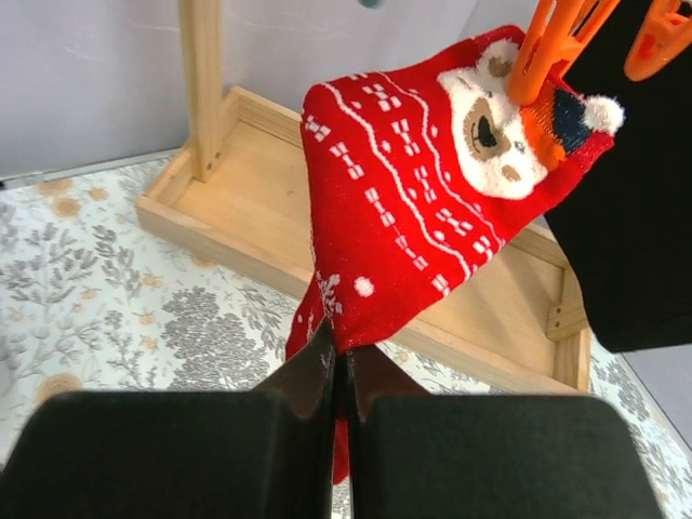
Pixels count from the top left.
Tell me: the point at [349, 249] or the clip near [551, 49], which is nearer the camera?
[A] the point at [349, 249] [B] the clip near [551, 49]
[A]
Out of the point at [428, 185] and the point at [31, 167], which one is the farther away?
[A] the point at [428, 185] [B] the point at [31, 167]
[B]
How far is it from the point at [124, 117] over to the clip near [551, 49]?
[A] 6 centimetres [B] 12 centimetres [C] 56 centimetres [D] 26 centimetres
[C]
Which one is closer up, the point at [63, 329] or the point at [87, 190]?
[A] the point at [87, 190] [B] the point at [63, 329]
[B]
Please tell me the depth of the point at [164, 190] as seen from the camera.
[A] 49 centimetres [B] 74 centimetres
[A]
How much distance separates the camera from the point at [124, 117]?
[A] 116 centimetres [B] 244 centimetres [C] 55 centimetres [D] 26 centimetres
[C]
